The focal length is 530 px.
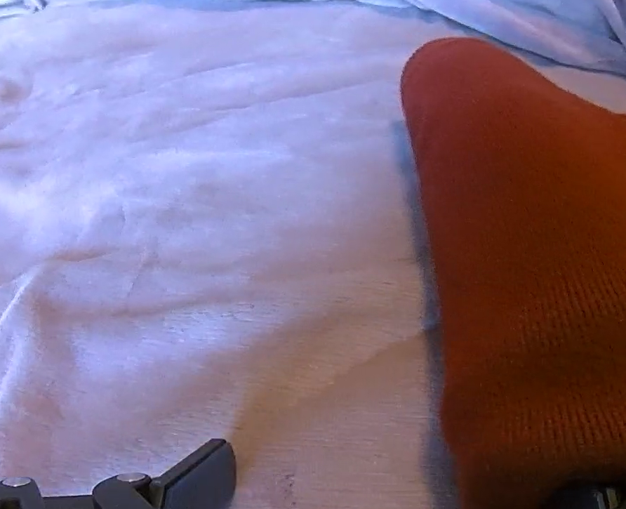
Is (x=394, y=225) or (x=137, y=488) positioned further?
(x=394, y=225)

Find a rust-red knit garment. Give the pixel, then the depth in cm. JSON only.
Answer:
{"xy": [603, 280], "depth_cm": 11.4}

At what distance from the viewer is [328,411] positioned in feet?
0.537

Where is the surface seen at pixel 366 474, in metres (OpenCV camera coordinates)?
(0.015, 0.065, 0.147)

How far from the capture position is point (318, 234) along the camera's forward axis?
231 millimetres

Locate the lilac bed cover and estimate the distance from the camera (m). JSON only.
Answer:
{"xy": [98, 280], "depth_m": 0.209}

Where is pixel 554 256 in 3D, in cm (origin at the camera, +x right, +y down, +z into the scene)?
(6.2, -0.1, 12.7)

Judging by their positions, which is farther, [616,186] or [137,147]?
[137,147]

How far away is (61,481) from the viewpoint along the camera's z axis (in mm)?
139

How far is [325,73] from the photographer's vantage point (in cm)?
35.5

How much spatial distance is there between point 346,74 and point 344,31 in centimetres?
9.2

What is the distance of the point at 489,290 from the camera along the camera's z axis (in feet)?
0.446

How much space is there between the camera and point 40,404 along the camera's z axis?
15.9cm

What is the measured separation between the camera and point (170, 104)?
12.70 inches

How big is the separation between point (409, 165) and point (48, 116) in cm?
24.2

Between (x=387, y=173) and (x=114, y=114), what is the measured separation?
0.184m

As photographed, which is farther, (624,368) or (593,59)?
(593,59)

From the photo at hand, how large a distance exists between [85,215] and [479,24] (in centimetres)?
37.4

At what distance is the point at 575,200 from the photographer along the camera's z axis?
0.448 ft
